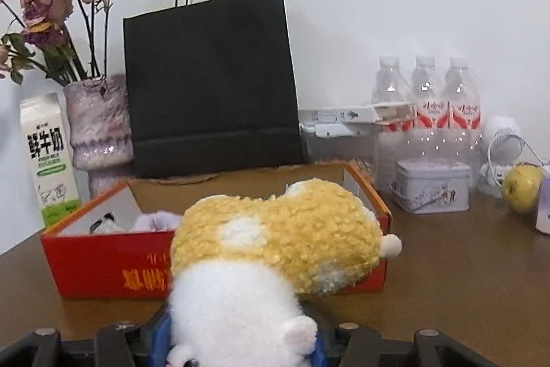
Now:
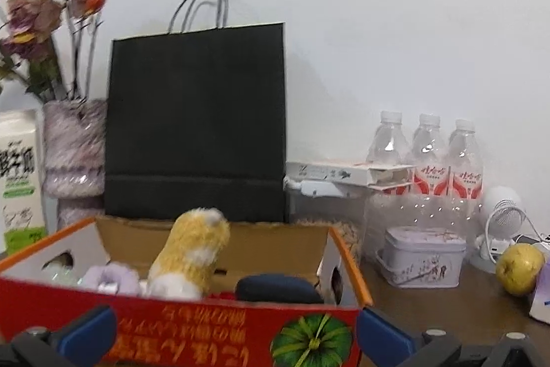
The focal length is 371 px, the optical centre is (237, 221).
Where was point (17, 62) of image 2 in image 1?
[32, 52]
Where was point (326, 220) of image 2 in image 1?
[341, 158]
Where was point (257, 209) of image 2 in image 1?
[277, 155]
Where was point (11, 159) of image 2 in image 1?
[41, 140]
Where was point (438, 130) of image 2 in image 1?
[434, 69]
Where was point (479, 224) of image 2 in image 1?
[482, 152]
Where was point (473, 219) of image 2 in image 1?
[476, 148]
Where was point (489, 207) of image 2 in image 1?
[489, 135]
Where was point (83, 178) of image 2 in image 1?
[112, 148]
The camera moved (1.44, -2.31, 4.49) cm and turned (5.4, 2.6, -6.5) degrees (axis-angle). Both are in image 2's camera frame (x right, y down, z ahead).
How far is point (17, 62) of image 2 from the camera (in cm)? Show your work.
Same point in image 1: (32, 52)
Lens distortion: too large to triangulate
Depth by eye ≈ 49.1 cm
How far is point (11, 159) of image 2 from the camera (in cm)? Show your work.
Same point in image 1: (41, 140)
Lens distortion: too large to triangulate
Depth by eye ≈ 47.2 cm
